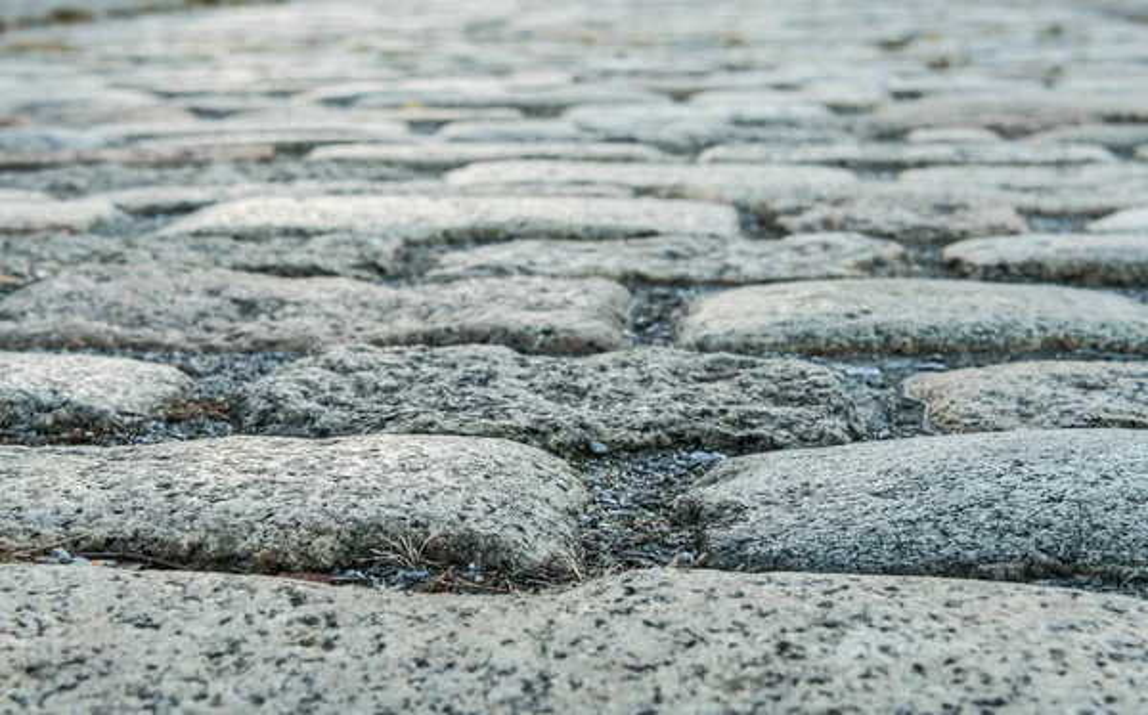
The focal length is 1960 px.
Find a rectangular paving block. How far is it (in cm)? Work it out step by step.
Location: (559, 398)
Edge pixels: (243, 392), (852, 404)
Span in the image = sqrt((852 - 243)**2 + (404 - 392)**2) = 609 px
Actual span ~ 25.0 cm
Depth = focal length * actual span / span in the image = 1960 * 25.0 / 609 = 80.5 cm
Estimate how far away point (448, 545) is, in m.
0.669
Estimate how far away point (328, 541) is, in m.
0.667
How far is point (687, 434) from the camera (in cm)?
77.8
